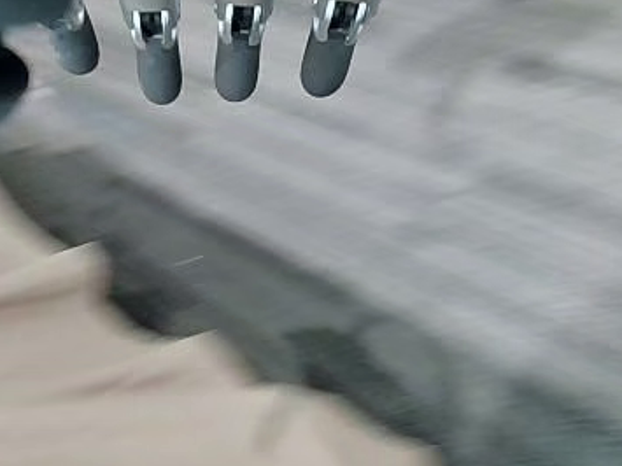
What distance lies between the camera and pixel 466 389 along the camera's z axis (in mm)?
604

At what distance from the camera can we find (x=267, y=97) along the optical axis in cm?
69.5

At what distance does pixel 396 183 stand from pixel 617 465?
333 mm

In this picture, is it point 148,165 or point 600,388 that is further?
point 148,165

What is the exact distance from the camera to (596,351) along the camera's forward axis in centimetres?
56.3

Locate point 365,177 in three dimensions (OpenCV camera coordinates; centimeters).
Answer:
(6.1, -6.5, 64.4)

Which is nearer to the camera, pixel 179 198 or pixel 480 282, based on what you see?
pixel 480 282

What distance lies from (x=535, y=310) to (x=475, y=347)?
2.69 inches

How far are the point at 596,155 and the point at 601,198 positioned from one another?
0.041 meters

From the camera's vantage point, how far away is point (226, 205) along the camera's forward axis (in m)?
0.728

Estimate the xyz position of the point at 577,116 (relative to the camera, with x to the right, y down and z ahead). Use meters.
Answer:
(0.243, -0.110, 0.554)

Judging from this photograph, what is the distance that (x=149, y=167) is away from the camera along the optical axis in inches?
31.07

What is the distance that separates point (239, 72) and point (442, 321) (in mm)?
494

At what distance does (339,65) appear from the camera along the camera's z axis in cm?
16.2

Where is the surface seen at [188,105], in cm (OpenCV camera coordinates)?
(-17.8, -18.7, 75.2)

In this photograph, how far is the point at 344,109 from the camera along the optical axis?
649mm

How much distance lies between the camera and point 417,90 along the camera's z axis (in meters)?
0.613

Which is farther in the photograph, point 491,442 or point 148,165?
point 148,165

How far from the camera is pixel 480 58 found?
1.918 ft

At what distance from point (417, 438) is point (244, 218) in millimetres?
332

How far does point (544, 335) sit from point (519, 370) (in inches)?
1.68
